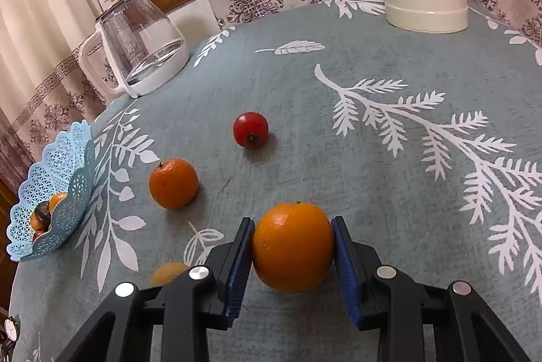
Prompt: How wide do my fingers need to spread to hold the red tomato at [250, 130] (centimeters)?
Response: 2.9 centimeters.

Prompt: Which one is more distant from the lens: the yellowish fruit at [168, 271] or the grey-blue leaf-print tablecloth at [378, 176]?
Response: The grey-blue leaf-print tablecloth.

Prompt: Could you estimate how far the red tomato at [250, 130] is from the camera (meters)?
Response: 0.192 meters.

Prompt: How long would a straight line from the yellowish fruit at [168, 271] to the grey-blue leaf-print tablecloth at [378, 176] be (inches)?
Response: 5.4 inches.

